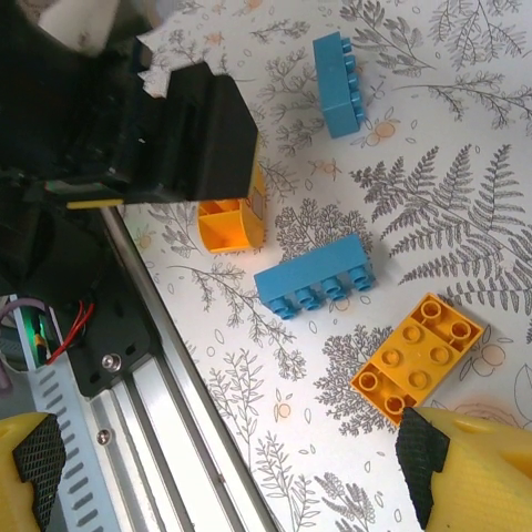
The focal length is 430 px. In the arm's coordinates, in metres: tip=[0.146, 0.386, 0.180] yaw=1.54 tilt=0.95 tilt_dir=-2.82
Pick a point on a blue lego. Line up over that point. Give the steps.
Blue lego: pixel (302, 282)
Where the gripper would land: (362, 448)
Error right in the picture ≈ -0.016 m
Error up in the picture ≈ 0.087 m
Picture right, in the arm's axes = (cos(yaw), sin(yaw)) = (cos(1.54), sin(1.54)) = (0.031, 1.000)
Picture up, in the arm's axes = (-sin(yaw), cos(yaw)) = (-1.000, 0.031)
Move = error right * picture right + error up * picture up = -0.016 * (0.031, 1.000) + 0.087 * (-1.000, 0.031) = (-0.087, -0.013) m
Goal = tip + move = (0.146, 0.386) + (-0.087, -0.013) = (0.059, 0.373) m
Length of the move = sqrt((-0.087)^2 + (-0.013)^2) = 0.088 m
Lined up to begin with (within 0.02 m)? 0.088 >= 0.02, so no
